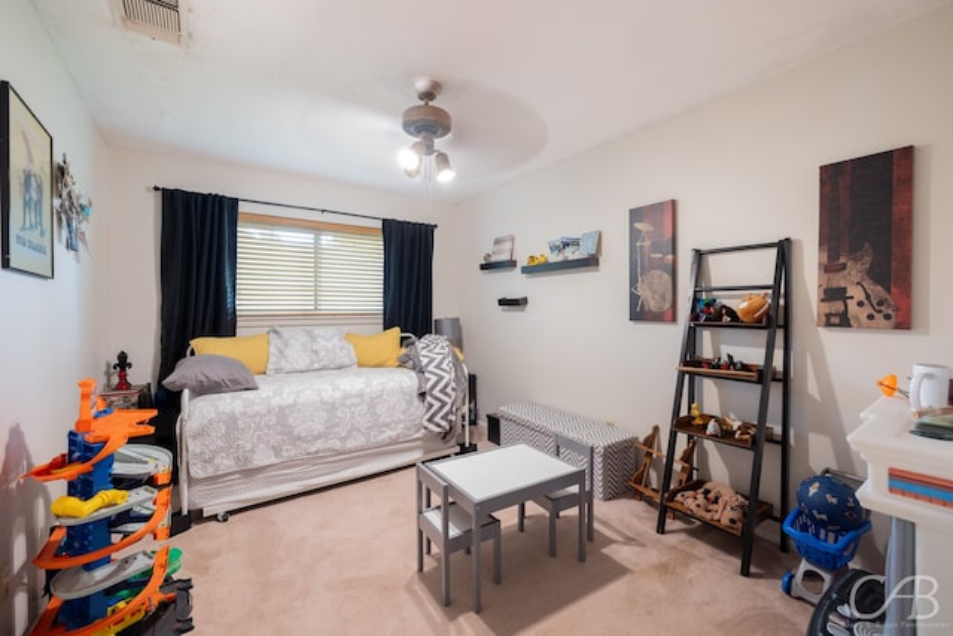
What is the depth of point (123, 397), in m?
2.73
